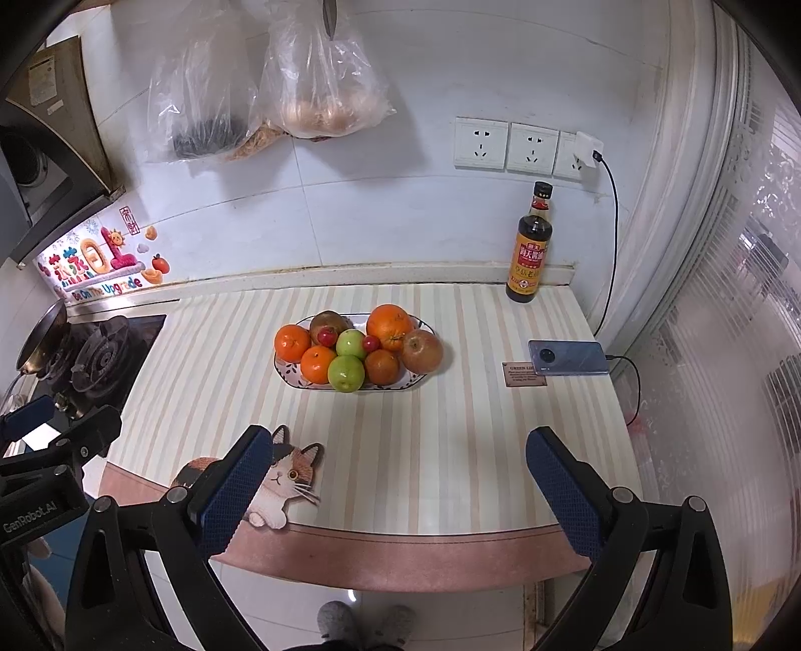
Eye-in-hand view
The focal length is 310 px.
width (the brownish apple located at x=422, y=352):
6.1 cm
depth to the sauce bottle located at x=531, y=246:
49.0 cm
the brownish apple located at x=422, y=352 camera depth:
42.4 cm
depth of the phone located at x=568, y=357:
49.5 cm
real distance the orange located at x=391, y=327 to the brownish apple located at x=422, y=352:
7.2 cm
